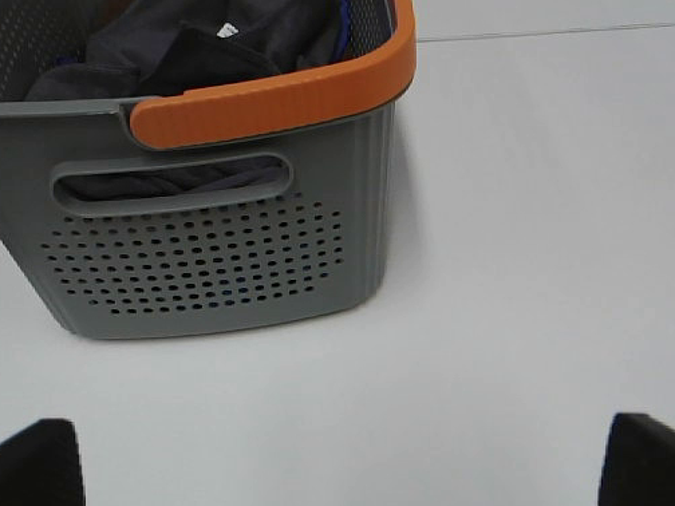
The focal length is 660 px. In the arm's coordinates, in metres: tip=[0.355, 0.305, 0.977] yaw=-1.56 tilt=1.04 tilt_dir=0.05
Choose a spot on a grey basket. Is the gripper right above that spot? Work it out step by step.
Grey basket: at (34, 228)
Going straight down, the gripper lands: below the image
Error right in the image ≈ -0.171 m
Error up in the image ≈ 0.201 m
Image right, in the arm's axes = (cos(yaw), sin(yaw)) = (cos(-1.56), sin(-1.56)) = (0.011, -1.000)
Image up, in the arm's axes = (-sin(yaw), cos(yaw)) = (1.000, 0.011)
Move = error right × image right + error up × image up = -0.171 × (0.011, -1.000) + 0.201 × (1.000, 0.011) = (0.199, 0.173) m
New position = tip + move = (0.355, 0.305) + (0.199, 0.173) = (0.554, 0.478) m
Length of the move = √(0.199² + 0.173²) = 0.264 m
Lined up (within 0.02 m)? 0.264 ≥ 0.02, so no
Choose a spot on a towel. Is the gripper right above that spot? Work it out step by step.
Towel: at (204, 50)
Going straight down, the gripper lands: below the image
Error right in the image ≈ -0.109 m
Error up in the image ≈ 0.403 m
Image right, in the arm's axes = (cos(yaw), sin(yaw)) = (cos(-1.56), sin(-1.56)) = (0.011, -1.000)
Image up, in the arm's axes = (-sin(yaw), cos(yaw)) = (1.000, 0.011)
Move = error right × image right + error up × image up = -0.109 × (0.011, -1.000) + 0.403 × (1.000, 0.011) = (0.402, 0.113) m
New position = tip + move = (0.355, 0.305) + (0.402, 0.113) = (0.757, 0.418) m
Length of the move = √(0.402² + 0.113²) = 0.418 m
Lined up (within 0.02 m)? 0.418 ≥ 0.02, so no
